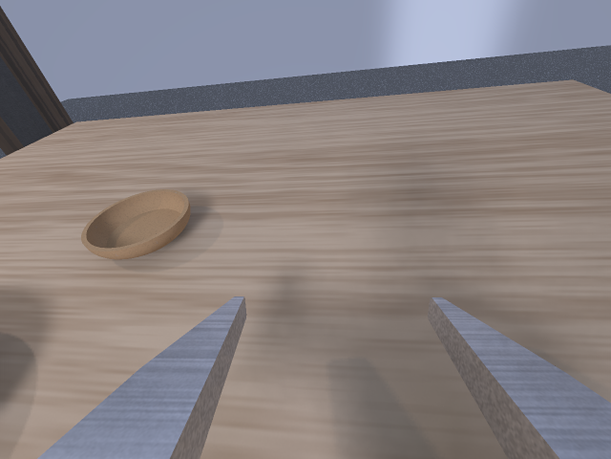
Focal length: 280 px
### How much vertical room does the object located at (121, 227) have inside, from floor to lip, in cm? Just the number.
1.4

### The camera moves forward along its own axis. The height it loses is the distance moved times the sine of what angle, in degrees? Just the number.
39

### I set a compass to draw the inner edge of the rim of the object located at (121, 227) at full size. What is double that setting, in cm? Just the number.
6.9

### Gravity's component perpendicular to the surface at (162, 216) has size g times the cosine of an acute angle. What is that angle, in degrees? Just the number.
0

